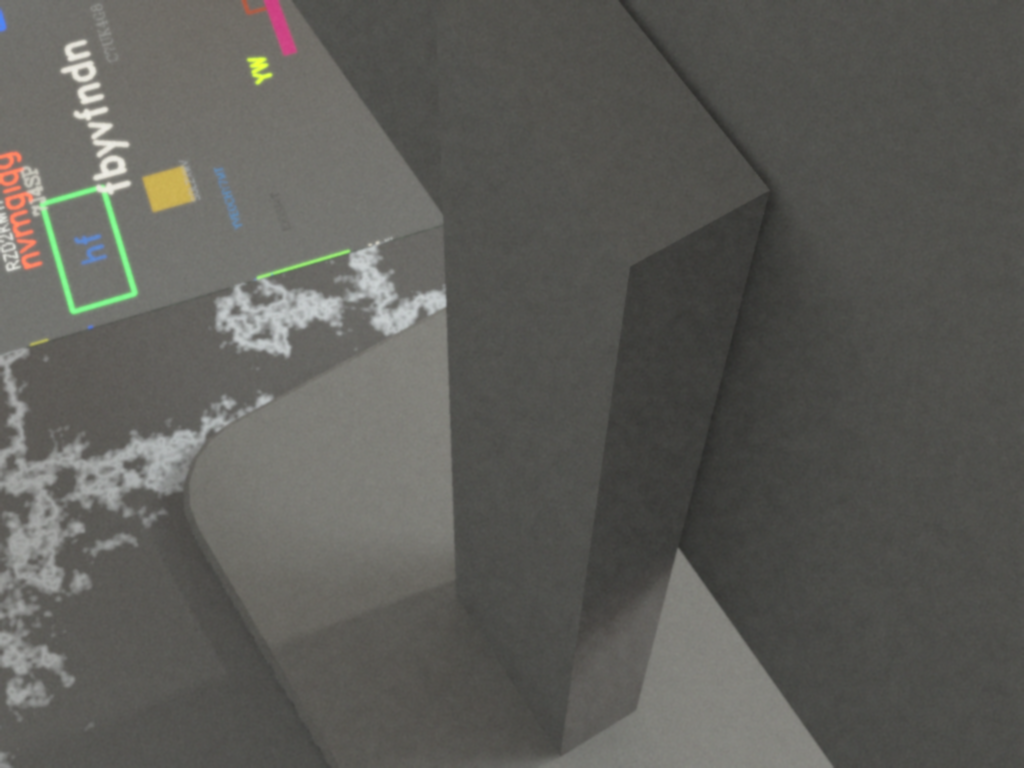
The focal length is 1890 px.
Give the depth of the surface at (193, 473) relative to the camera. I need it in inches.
21.8 inches

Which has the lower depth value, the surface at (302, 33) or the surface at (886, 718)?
The surface at (886, 718)

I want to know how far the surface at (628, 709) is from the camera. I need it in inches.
20.4 inches

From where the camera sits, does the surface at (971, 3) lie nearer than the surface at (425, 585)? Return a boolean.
True

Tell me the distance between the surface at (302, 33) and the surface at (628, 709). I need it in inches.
42.6 inches

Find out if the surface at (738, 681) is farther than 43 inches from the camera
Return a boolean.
False

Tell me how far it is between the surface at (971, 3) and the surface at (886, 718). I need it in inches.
6.9 inches

